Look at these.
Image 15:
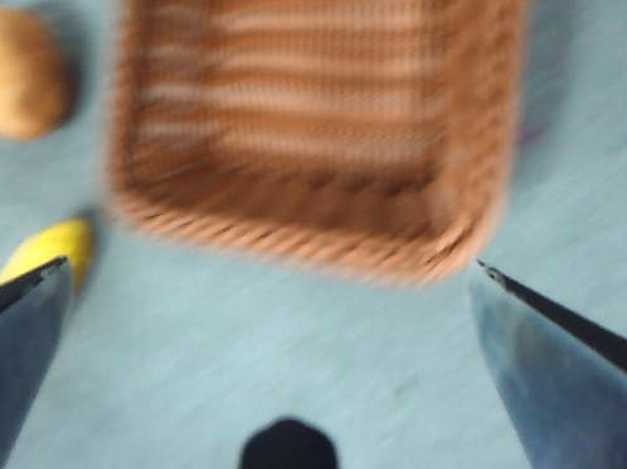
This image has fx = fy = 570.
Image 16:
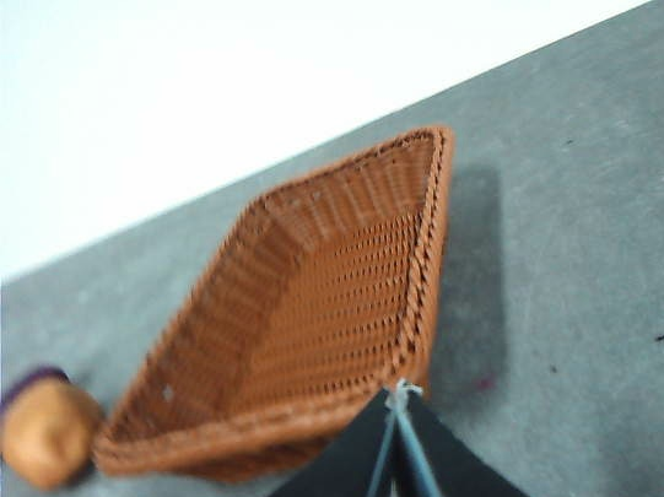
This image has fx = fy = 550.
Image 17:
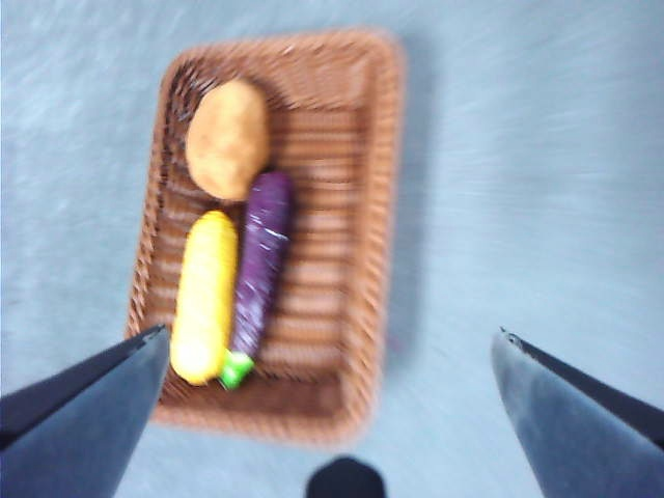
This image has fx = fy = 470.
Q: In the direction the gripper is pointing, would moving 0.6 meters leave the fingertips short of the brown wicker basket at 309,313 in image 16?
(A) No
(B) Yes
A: (A) No
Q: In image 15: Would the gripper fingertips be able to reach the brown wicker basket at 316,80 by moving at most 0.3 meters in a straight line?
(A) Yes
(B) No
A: (A) Yes
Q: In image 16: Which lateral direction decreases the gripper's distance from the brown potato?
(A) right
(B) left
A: (B) left
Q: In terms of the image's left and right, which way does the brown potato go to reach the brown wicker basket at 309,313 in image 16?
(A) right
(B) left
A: (A) right
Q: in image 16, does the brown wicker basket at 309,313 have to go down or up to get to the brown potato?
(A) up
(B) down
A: (B) down
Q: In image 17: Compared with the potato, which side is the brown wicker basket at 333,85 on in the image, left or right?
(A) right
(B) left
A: (A) right
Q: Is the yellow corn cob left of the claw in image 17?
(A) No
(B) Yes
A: (B) Yes
